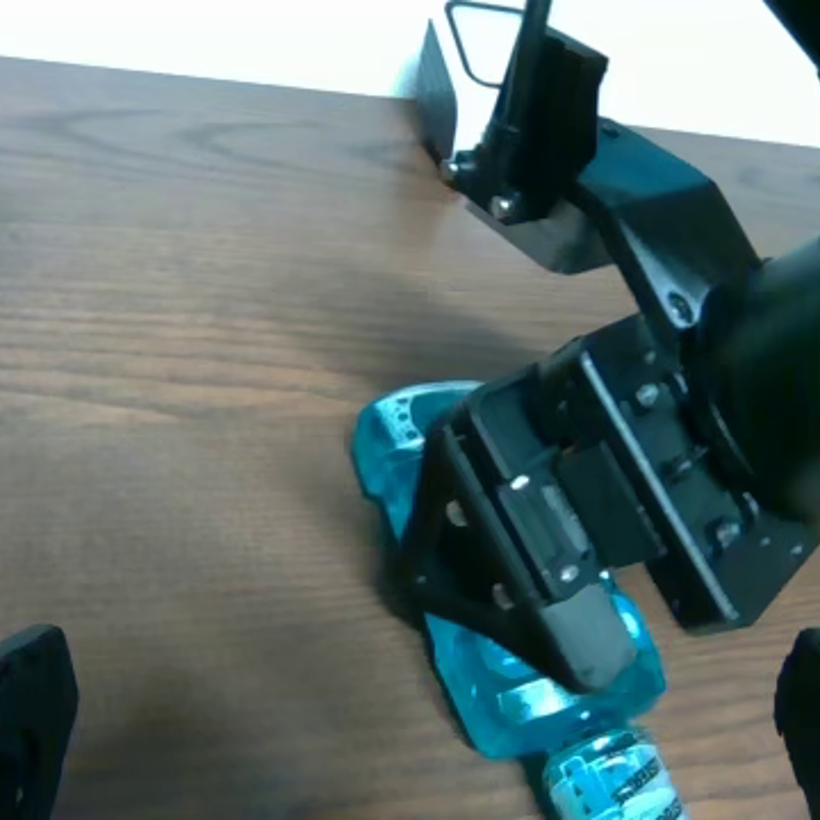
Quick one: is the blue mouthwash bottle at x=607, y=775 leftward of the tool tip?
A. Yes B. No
B.
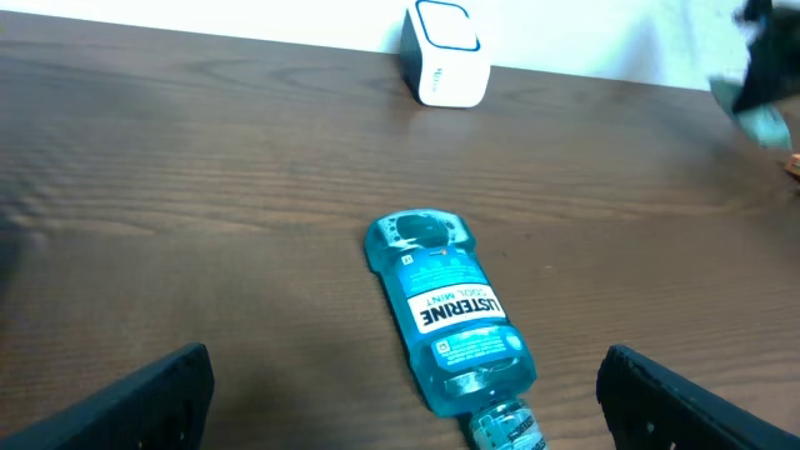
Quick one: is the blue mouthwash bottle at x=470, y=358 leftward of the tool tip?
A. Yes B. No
B.
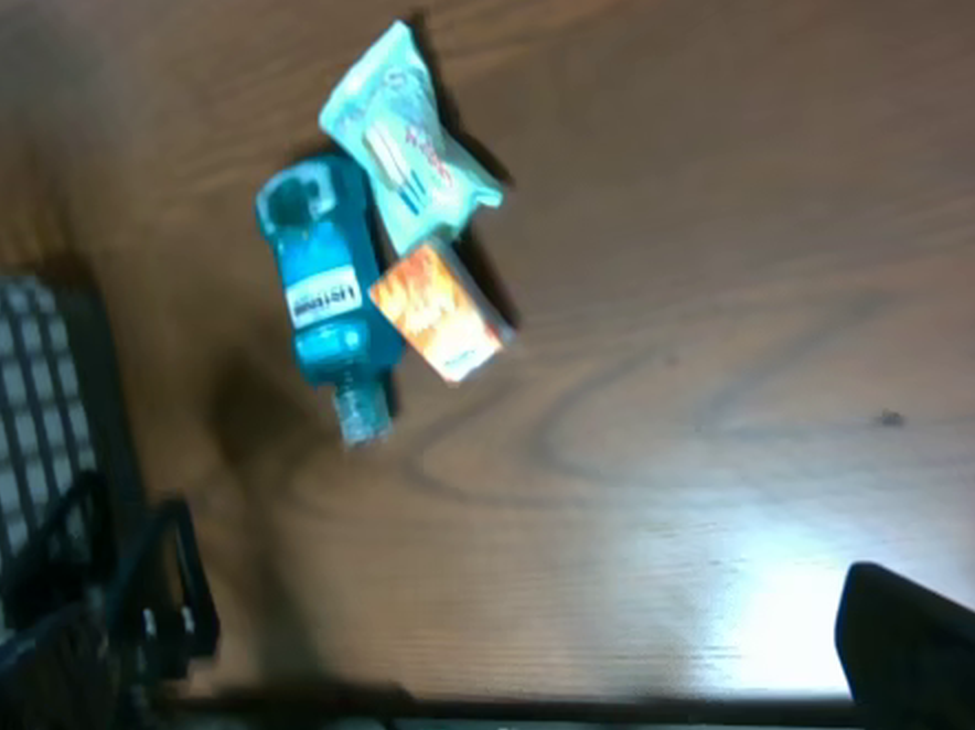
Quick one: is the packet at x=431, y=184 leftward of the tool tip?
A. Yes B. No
A.
